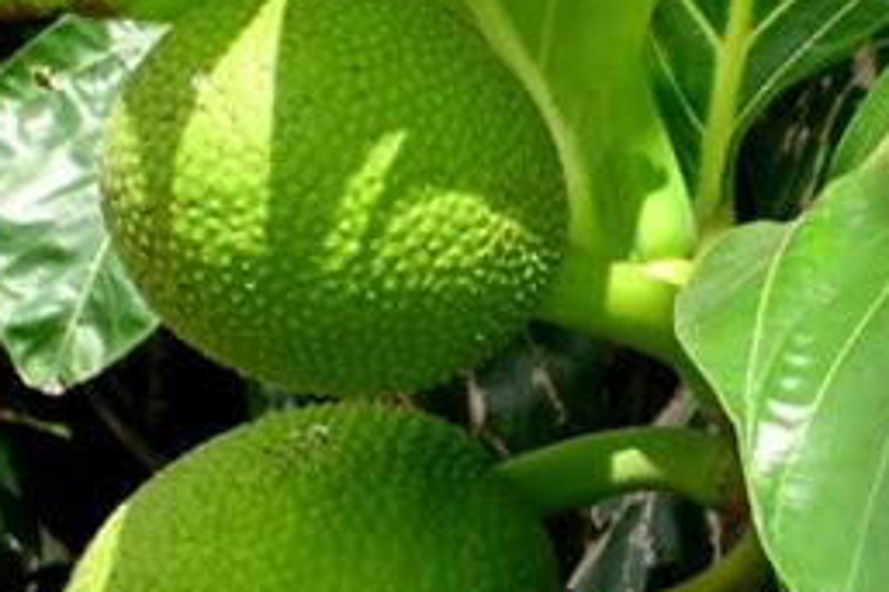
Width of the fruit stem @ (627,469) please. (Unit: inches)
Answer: Approximately 0.7 in
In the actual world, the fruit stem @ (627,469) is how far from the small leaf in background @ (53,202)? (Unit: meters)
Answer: Approximately 0.340 m
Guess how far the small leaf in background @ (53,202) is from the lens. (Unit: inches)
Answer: Approximately 58.7 in
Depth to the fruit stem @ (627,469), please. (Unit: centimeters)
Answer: Approximately 122.9 cm
